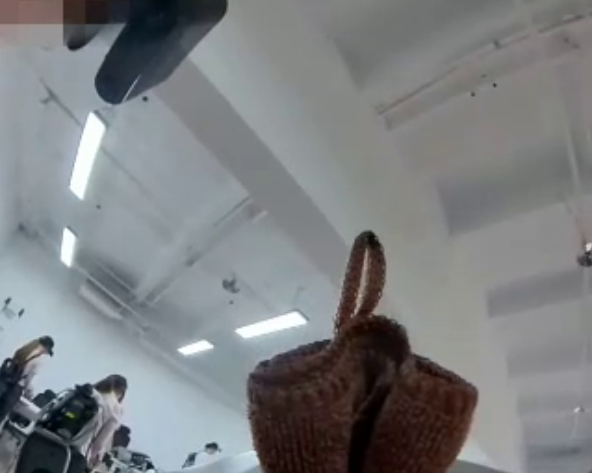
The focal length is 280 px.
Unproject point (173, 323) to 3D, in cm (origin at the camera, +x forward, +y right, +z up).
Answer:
(622.2, -292.3, -192.1)

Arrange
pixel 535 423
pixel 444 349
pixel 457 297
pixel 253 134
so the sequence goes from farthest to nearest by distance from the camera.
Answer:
pixel 535 423, pixel 457 297, pixel 444 349, pixel 253 134

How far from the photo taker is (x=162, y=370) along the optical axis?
593.2 centimetres

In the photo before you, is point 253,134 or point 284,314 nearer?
point 253,134

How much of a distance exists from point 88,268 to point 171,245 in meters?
2.76

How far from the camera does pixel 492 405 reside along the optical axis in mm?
2568

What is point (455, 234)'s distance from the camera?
8.587 ft

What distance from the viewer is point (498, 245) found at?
2.63 m

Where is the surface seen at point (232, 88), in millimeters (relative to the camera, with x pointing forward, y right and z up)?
(1113, -254, 592)

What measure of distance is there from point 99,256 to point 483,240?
6465mm

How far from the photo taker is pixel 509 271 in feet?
9.01

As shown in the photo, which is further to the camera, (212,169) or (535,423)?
(535,423)

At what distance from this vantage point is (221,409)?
6.30 meters

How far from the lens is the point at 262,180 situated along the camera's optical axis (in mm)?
1207

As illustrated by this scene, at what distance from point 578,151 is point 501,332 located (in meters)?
2.61

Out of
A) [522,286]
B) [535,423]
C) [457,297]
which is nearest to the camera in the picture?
[457,297]

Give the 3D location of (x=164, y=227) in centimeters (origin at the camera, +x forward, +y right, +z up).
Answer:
(407.6, -191.8, 18.7)

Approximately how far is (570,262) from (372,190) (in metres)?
2.71

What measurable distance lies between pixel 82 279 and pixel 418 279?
21.358 ft

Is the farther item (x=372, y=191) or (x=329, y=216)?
(x=372, y=191)

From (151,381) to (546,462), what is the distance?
977.7 centimetres

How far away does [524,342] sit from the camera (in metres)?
3.06

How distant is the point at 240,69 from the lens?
1185 millimetres
